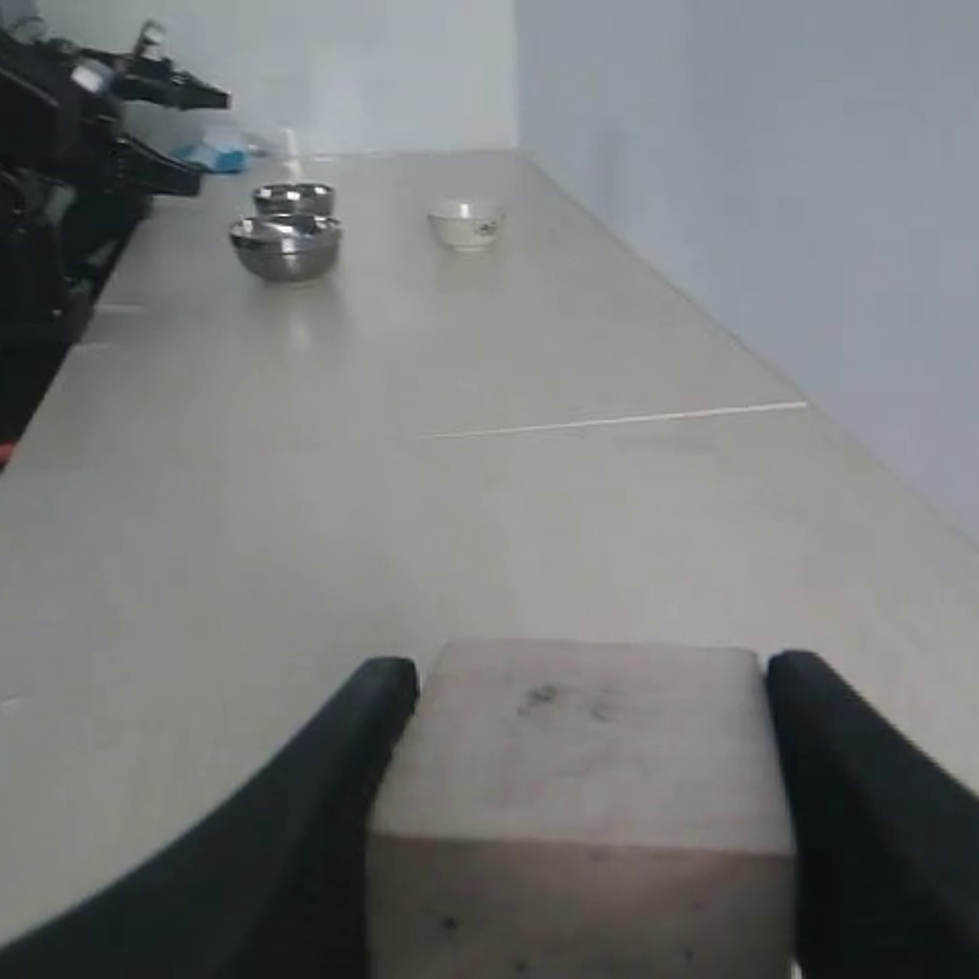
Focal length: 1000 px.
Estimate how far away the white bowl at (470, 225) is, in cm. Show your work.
Physical span ≈ 9.8 cm
Edge pixels: (431, 225), (502, 225)
Apparent span = 502 - 431 = 71 px
Distance = focal length · physical span / apparent span = 1000 · 9.8 / 71 = 138.0 cm
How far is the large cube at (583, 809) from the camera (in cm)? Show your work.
Physical span ≈ 3.9 cm
Edge pixels: (376, 809), (786, 809)
Apparent span = 786 - 376 = 410 px
Distance = focal length · physical span / apparent span = 1000 · 3.9 / 410 = 9.5 cm
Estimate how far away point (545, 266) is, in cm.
131.6
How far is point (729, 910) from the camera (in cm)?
9.2
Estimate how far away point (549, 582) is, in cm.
66.3
